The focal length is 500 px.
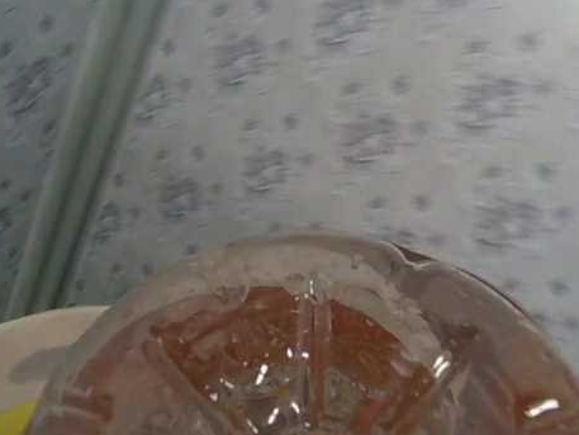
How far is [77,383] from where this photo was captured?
0.072 m

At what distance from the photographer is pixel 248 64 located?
1.233 feet

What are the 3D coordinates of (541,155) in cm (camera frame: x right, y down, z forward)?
(17.2, -4.2, 32.8)

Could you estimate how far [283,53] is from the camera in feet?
1.196

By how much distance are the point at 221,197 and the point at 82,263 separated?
0.172 meters

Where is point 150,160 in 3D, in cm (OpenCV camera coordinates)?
(-11.9, -4.9, 43.2)

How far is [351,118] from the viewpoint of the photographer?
14.29 inches

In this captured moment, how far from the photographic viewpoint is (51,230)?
454 mm

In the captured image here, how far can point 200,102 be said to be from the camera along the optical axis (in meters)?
0.399

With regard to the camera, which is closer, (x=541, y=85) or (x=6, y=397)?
(x=6, y=397)

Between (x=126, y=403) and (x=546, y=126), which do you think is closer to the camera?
(x=126, y=403)

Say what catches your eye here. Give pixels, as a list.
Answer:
- clear bottle (309,389)

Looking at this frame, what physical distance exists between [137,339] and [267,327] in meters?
0.019

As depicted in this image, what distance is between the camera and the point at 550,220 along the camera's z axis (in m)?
0.339

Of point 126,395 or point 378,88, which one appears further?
point 378,88

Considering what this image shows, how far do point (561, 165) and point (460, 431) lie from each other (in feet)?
1.020

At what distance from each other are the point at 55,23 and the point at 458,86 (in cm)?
27.3

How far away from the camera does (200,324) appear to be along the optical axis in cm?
7.7
